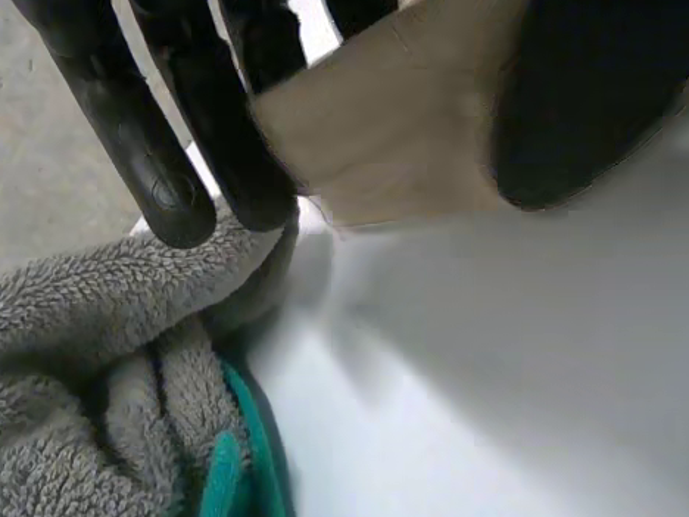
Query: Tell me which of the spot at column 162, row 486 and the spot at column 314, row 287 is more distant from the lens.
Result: the spot at column 314, row 287
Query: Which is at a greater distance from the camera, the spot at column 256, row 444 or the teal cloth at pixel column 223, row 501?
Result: the spot at column 256, row 444
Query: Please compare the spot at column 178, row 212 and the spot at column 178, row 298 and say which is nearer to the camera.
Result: the spot at column 178, row 212
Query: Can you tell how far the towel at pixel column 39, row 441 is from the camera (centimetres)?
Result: ~13.7 centimetres
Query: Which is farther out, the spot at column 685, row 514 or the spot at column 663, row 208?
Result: the spot at column 663, row 208
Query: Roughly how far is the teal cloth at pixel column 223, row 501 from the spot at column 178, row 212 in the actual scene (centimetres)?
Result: ~7.6 centimetres
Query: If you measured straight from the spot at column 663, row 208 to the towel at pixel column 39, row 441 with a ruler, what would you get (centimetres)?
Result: ~15.6 centimetres
